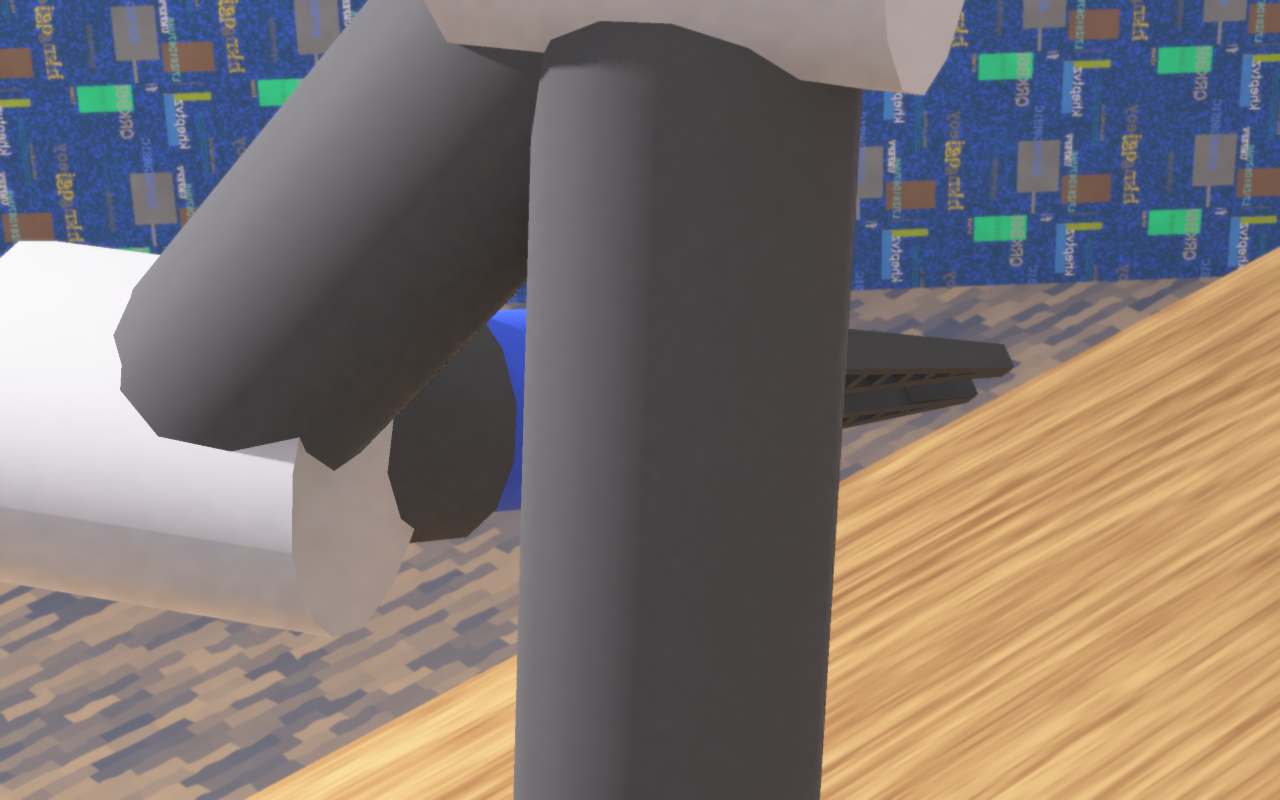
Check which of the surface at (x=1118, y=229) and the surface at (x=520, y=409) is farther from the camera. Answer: surface at (x=1118, y=229)
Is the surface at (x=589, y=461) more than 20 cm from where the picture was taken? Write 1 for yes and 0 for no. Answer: 1
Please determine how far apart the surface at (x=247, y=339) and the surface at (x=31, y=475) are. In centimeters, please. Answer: 7.0
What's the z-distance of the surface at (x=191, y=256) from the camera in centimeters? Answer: 64.0
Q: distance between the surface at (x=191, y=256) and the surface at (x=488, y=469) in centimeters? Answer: 10.7
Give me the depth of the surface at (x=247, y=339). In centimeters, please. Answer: 62.9
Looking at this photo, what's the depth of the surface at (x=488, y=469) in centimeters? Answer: 71.8
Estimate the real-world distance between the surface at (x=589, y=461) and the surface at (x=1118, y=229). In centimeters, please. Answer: 291.6
